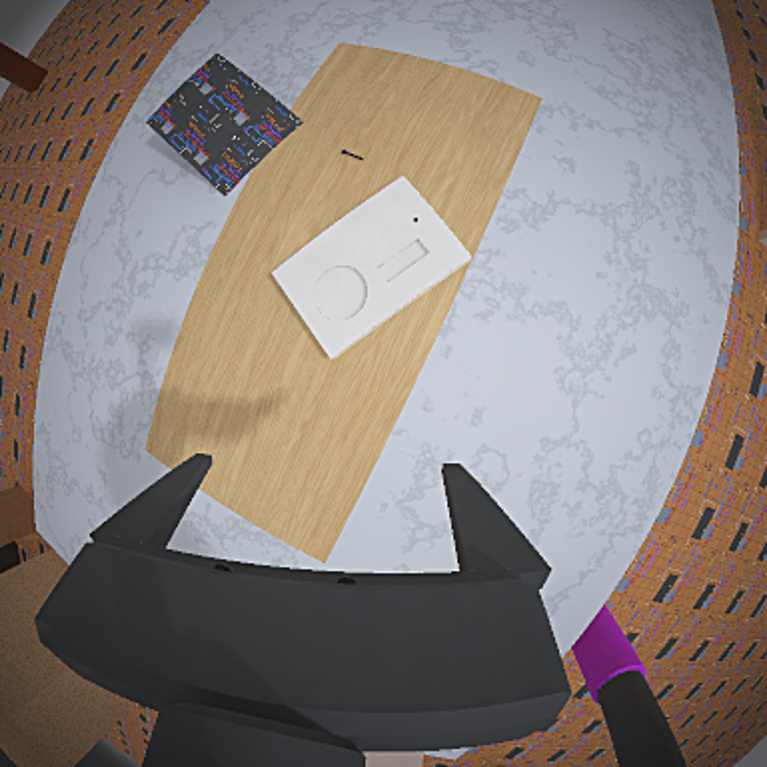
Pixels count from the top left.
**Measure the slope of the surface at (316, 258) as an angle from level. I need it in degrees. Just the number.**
1

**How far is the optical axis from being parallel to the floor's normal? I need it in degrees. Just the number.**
8

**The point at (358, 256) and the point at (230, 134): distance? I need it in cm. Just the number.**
23.8

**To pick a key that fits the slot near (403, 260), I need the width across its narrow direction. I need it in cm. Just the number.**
1.8

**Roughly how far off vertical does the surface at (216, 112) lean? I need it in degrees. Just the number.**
70

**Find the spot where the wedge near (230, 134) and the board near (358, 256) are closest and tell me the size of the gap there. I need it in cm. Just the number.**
13.2

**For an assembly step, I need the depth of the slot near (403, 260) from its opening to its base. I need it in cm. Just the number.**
0.6

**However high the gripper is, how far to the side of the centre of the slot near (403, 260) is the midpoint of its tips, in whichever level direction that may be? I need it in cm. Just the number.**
14.0

